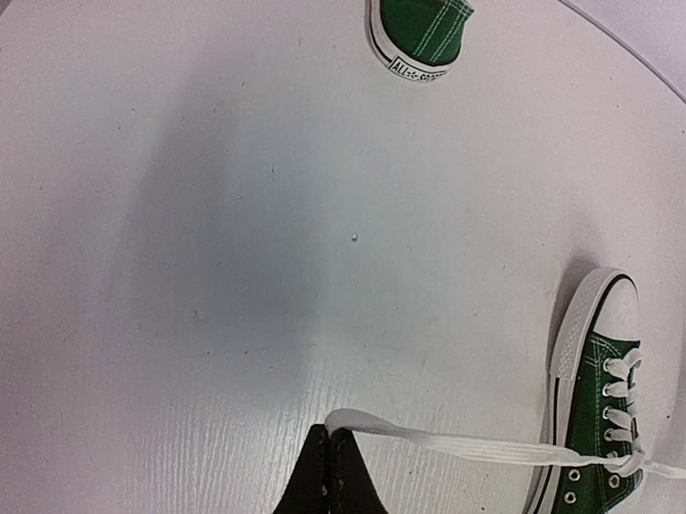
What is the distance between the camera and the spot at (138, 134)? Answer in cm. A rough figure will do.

roughly 20 cm

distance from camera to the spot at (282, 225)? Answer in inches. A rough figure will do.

roughly 8 in

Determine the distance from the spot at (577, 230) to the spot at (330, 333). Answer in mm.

roughly 222 mm

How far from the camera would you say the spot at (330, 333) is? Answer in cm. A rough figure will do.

roughly 20 cm

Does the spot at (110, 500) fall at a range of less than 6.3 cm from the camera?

no

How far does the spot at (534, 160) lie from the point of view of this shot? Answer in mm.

roughly 259 mm

